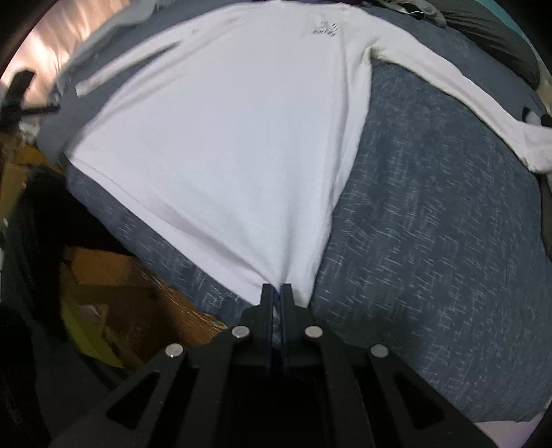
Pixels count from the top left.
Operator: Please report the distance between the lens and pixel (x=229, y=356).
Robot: ~6.6 centimetres.
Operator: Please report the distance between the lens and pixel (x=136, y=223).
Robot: ~19.2 centimetres.
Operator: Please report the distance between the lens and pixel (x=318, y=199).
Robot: ~16.3 centimetres.
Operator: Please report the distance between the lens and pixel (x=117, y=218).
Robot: ~20.0 centimetres.
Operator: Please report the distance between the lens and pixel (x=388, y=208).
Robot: ~15.4 centimetres.
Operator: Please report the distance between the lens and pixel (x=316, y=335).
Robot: ~7.8 centimetres.
